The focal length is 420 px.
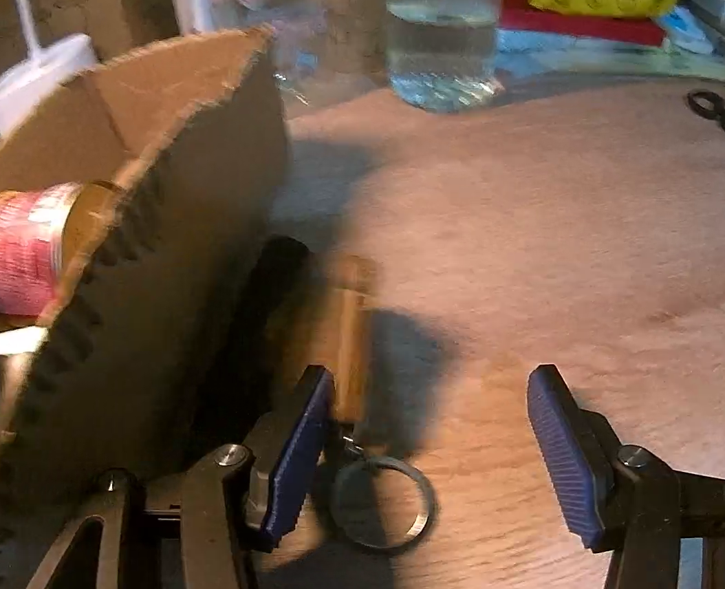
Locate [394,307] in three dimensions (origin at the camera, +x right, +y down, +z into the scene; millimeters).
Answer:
(11, 5, 148)

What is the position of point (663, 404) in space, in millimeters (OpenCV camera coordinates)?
(98, 40, 112)

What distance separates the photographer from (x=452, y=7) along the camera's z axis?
0.554 ft

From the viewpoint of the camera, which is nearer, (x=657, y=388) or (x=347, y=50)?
(x=657, y=388)

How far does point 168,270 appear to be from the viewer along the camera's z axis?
0.362 ft

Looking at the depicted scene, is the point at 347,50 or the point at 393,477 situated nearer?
the point at 393,477

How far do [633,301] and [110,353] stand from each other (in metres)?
0.169

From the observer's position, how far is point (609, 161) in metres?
0.183

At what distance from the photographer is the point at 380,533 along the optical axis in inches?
4.15

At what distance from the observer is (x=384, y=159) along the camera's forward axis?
197 millimetres

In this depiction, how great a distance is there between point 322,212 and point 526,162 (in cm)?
10.0

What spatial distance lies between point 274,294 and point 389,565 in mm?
98

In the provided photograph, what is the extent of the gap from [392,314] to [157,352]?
7.8 cm

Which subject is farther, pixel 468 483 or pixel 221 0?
pixel 221 0

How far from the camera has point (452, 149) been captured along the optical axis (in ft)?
0.647

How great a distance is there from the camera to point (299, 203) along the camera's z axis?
0.184 meters

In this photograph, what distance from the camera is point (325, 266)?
16.0 cm

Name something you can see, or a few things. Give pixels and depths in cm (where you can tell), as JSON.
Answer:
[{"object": "box", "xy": [162, 239], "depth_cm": 10.4}, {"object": "metal ring", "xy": [384, 505]}, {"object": "wooden key fob", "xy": [344, 335], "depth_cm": 13.4}]
